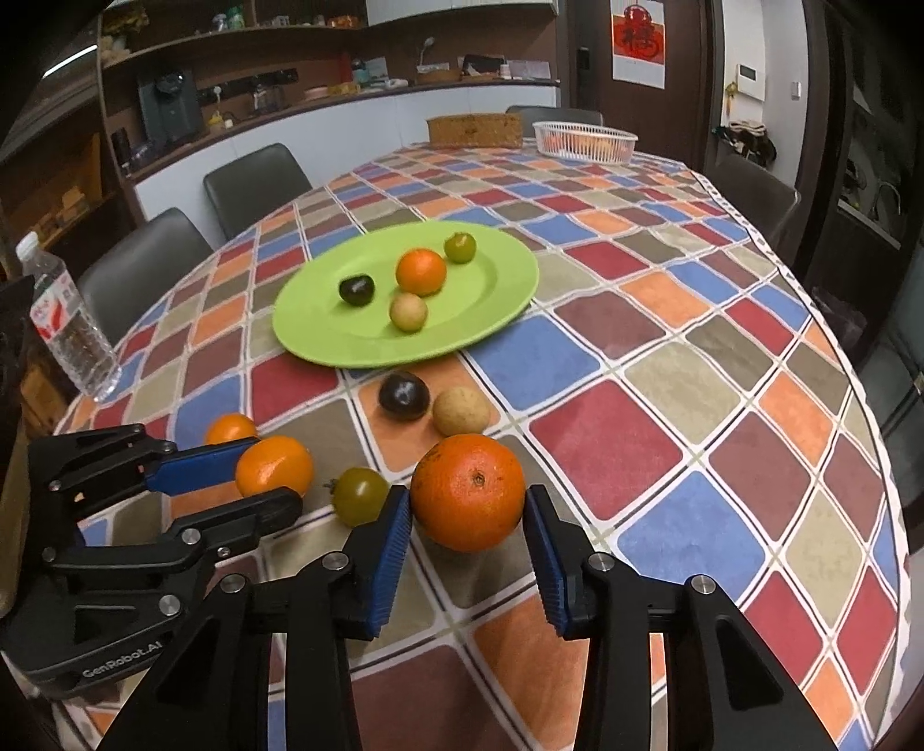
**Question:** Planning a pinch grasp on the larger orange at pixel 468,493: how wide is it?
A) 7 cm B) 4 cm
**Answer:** B

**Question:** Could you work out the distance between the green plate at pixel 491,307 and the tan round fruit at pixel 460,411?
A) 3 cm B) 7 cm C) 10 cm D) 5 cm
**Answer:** C

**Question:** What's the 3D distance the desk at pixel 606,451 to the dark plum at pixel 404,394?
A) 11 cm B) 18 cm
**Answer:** A

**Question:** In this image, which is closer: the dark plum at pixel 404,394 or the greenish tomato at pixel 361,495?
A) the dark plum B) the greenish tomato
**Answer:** B

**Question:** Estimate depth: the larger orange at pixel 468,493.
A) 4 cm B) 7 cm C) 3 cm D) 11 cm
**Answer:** D

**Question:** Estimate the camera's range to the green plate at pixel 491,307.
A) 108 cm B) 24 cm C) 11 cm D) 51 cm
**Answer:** B

